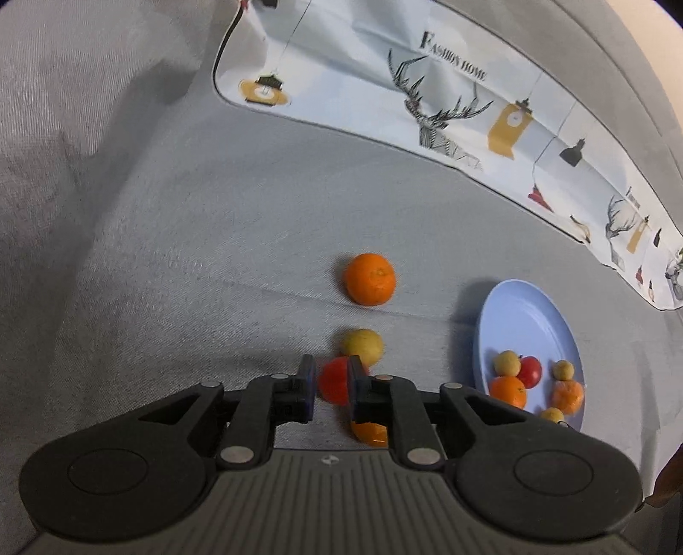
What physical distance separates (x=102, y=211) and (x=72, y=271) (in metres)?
0.04

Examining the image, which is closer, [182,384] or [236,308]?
[182,384]

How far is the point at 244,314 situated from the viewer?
0.20 metres

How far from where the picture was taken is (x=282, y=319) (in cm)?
20.8

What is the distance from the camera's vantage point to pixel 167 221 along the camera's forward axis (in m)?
0.19

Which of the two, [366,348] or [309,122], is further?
[309,122]

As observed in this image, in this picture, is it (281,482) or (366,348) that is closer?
(281,482)

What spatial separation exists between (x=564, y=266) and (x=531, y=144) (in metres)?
0.23

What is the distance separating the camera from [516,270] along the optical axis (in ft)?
1.12

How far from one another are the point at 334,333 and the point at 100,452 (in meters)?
0.18

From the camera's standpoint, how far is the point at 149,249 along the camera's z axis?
17.7cm

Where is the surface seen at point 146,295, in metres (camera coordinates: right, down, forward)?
(-0.113, 0.006, 0.167)

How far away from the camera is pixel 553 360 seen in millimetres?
298

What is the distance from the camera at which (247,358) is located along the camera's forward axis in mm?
186

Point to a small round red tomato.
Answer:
[334,379]

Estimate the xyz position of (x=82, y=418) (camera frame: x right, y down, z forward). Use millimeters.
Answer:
(-141, 75, 123)

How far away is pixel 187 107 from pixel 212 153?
0.06 metres

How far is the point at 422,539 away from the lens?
3.8 centimetres
